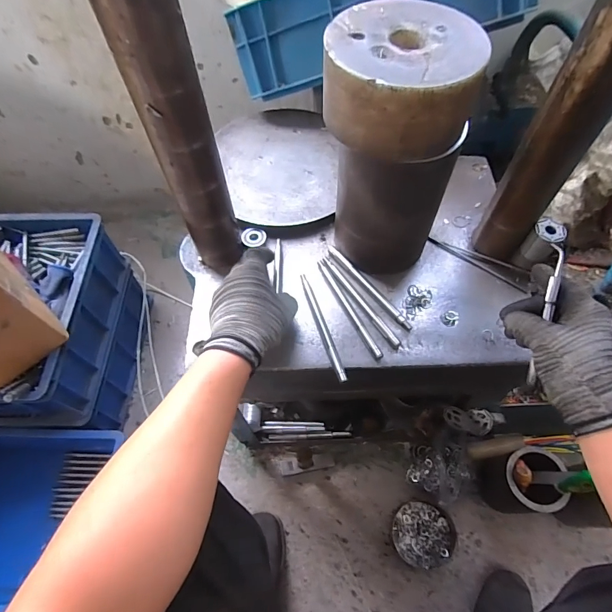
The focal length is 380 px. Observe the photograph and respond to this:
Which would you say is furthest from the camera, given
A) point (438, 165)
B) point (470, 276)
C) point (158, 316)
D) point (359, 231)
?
point (158, 316)

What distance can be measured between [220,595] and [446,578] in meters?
0.559

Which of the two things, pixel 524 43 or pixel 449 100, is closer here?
pixel 449 100

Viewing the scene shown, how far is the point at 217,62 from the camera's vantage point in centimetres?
92.7

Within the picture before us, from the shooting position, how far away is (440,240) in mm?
568

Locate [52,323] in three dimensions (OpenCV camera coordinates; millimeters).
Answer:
(-417, 33, 645)

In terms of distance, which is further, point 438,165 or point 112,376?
point 112,376

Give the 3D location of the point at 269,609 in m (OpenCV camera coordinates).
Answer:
(-0.039, 0.334, 0.392)

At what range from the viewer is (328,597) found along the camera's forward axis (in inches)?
26.93

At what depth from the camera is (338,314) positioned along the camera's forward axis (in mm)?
503

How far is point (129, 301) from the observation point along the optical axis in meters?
0.923

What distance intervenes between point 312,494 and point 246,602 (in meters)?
0.436

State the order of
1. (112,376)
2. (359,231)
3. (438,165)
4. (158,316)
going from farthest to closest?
(158,316), (112,376), (359,231), (438,165)

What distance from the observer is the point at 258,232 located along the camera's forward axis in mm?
569

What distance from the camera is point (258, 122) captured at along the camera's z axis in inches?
27.03

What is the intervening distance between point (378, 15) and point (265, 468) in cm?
78.0

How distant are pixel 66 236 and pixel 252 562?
0.774m

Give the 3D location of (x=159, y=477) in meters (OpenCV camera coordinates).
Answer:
(-0.118, 0.140, 0.301)

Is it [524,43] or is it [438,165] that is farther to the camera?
[524,43]

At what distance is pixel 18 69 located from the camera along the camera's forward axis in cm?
90.9

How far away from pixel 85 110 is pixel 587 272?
115.8cm

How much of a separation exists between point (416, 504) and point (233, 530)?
519 millimetres

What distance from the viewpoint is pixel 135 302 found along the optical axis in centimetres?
95.0
